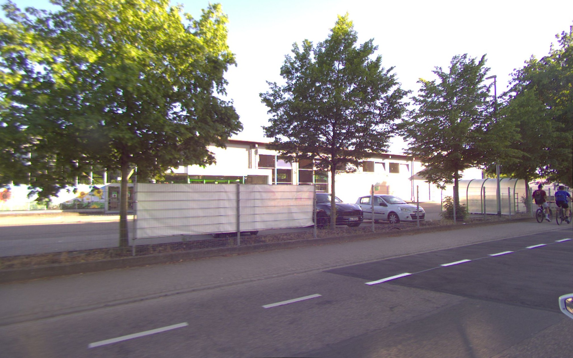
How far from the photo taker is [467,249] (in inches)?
302

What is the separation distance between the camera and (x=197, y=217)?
291 inches

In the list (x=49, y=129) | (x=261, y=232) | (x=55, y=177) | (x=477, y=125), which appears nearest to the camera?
(x=49, y=129)

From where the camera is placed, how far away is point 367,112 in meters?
10.7

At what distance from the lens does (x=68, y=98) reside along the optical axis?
231 inches

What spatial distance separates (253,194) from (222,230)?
4.24 feet

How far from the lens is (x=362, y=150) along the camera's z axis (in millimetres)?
11681

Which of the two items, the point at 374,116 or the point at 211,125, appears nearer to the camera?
the point at 211,125

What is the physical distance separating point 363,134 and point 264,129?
3339 mm

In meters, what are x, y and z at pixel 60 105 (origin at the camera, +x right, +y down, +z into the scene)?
(-4.16, -1.33, 5.36)

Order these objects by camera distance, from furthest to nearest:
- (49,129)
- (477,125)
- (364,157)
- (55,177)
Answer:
(477,125), (364,157), (55,177), (49,129)

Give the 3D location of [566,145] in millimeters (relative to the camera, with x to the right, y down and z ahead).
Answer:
(18345, -2265, 19375)

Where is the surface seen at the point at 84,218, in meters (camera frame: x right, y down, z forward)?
(-12.06, 2.13, 17.33)

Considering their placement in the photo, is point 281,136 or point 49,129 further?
point 281,136

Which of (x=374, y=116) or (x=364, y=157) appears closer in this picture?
(x=374, y=116)

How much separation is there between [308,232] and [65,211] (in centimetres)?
2145

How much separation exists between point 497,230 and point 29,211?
28176 mm

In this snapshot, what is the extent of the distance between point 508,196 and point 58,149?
76.6 ft

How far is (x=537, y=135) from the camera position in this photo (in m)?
16.6

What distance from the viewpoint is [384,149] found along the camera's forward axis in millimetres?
9669

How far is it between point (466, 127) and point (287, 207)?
31.1ft

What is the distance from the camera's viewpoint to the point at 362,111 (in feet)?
33.8

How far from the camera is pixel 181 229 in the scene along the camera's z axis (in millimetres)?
7206
